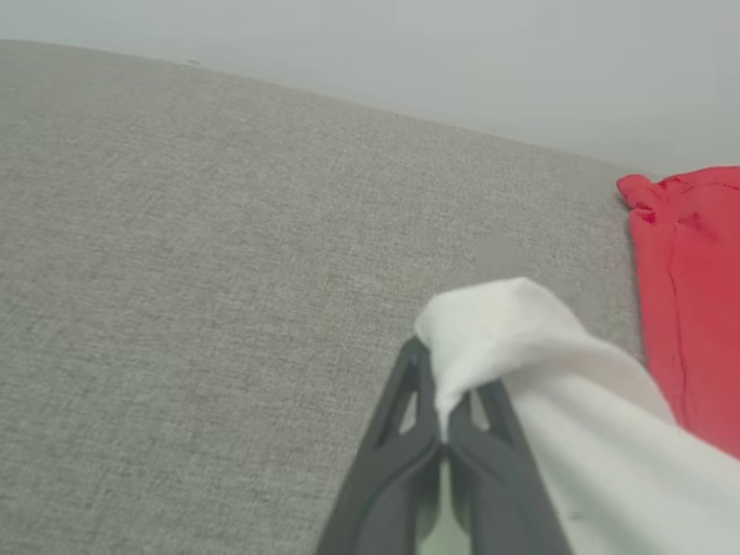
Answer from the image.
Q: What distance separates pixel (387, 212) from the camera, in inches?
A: 11.2 inches
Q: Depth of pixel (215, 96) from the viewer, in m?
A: 0.372 metres
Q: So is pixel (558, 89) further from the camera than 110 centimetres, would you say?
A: no
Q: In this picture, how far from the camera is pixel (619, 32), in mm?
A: 488 millimetres
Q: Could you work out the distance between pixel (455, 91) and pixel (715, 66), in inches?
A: 8.9 inches
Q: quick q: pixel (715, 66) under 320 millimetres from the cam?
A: no
